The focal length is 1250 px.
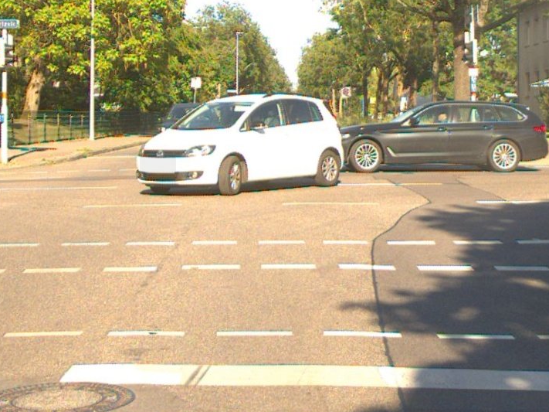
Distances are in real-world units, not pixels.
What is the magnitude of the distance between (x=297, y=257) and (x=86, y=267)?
198cm

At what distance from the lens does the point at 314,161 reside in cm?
2175

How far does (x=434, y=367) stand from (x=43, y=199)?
1377 cm

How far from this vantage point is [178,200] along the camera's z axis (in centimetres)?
1918

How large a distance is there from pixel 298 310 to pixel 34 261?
384 cm

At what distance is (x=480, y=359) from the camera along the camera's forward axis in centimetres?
749

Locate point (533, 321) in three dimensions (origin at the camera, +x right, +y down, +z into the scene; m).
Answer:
(1.80, 0.76, 8.67)

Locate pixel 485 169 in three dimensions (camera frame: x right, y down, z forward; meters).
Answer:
(4.57, -0.74, 26.88)

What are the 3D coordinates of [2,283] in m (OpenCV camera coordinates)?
(-2.29, 0.62, 10.78)

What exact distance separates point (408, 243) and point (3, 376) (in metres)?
6.91

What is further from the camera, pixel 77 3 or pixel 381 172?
pixel 77 3

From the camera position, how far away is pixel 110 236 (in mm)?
14120

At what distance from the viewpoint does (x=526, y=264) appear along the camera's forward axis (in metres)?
11.5

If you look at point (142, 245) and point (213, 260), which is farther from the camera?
point (142, 245)

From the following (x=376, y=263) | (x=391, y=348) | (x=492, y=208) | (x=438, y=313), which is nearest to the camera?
(x=391, y=348)

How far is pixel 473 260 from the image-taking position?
11865 millimetres

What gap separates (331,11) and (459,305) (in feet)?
214

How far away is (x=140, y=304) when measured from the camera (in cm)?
934

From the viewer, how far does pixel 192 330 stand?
8.31m

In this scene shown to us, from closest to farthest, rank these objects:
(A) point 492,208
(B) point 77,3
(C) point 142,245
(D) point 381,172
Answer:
(C) point 142,245, (A) point 492,208, (D) point 381,172, (B) point 77,3

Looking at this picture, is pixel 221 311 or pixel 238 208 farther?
pixel 238 208

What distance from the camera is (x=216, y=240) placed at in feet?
44.4

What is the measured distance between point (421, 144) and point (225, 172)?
7256 mm
